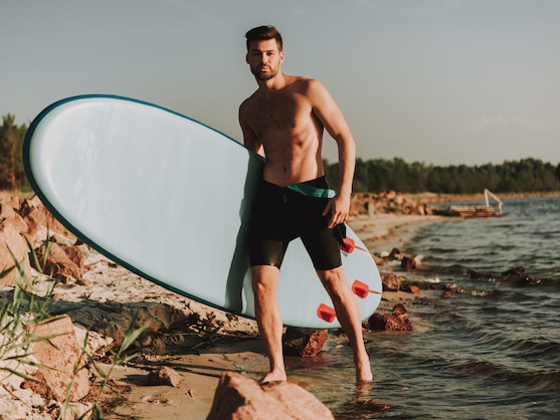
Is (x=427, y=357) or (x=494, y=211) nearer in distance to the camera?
(x=427, y=357)

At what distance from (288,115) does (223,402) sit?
1.75 meters

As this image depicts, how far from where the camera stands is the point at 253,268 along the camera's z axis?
350cm

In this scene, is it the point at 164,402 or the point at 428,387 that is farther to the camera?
the point at 428,387

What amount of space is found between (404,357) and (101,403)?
220cm

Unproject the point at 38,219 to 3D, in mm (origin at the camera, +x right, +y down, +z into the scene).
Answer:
(-2582, 102, 6747)

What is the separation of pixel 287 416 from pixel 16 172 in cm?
4533

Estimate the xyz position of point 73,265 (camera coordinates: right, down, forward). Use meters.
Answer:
(-1.64, 0.44, 5.02)

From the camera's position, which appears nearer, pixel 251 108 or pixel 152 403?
pixel 152 403

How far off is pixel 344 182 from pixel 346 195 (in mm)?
80

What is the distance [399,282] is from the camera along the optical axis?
7591mm

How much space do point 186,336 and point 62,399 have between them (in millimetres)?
1679

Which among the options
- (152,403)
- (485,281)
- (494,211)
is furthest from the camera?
(494,211)

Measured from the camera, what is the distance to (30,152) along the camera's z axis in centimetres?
330

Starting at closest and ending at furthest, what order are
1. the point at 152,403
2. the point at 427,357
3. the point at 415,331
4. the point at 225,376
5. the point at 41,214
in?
1. the point at 225,376
2. the point at 152,403
3. the point at 427,357
4. the point at 415,331
5. the point at 41,214

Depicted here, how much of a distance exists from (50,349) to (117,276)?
100 inches

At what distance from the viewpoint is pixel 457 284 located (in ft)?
28.5

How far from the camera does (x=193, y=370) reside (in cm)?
374

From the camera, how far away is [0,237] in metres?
4.44

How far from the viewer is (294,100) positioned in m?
3.43

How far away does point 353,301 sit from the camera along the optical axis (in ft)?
12.0

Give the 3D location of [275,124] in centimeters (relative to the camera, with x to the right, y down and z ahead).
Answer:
(-2, -47, 349)

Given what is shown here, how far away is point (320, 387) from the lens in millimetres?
3528
